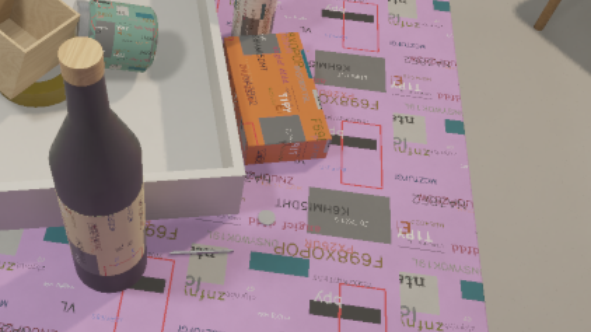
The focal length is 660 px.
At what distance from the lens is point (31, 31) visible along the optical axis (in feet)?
2.49

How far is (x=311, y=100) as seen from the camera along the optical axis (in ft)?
2.61

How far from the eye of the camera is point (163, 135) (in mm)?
775

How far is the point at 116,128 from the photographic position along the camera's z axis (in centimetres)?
49.4

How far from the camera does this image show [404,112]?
2.812ft

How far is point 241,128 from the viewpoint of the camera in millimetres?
771

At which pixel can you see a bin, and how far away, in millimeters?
(23, 23), 757 millimeters

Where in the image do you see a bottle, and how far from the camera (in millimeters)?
(98, 175), 497 millimeters

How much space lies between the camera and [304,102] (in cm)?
79.2

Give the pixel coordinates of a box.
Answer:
(275, 98)

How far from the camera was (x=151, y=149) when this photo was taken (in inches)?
29.94
